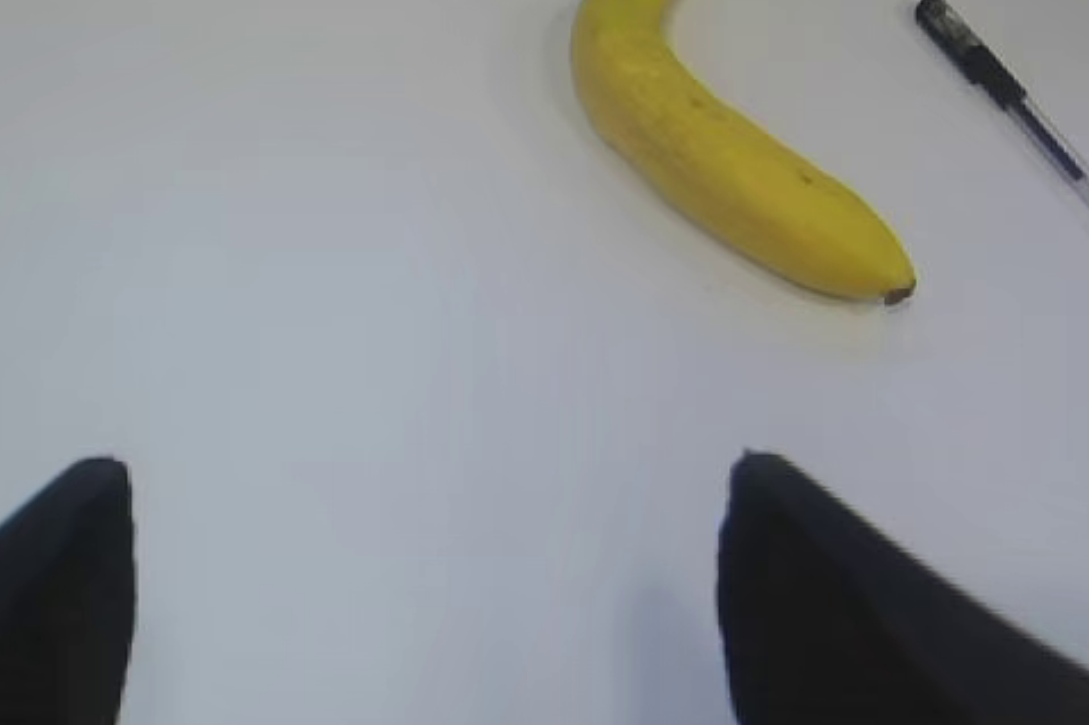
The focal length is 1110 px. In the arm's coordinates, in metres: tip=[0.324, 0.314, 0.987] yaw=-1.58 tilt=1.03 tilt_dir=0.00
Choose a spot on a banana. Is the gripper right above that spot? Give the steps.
Banana: at (724, 121)
Where the gripper would land: below the image
Offset right in the image ≈ 0.112 m
Offset up in the image ≈ 0.247 m
Image right, in the arm's axes = (cos(yaw), sin(yaw)) = (cos(-1.58), sin(-1.58)) = (-0.009, -1.000)
Image up, in the arm's axes = (-sin(yaw), cos(yaw)) = (1.000, -0.009)
Move = offset right * image right + offset up * image up = 0.112 * (-0.009, -1.000) + 0.247 * (1.000, -0.009) = (0.246, -0.114) m
Goal = tip + move = (0.324, 0.314) + (0.246, -0.114) = (0.570, 0.200) m
Distance to move = sqrt(0.246^2 + (-0.114)^2) = 0.271 m
Lined up (within 0.02 m)? 0.271 >= 0.02, so no
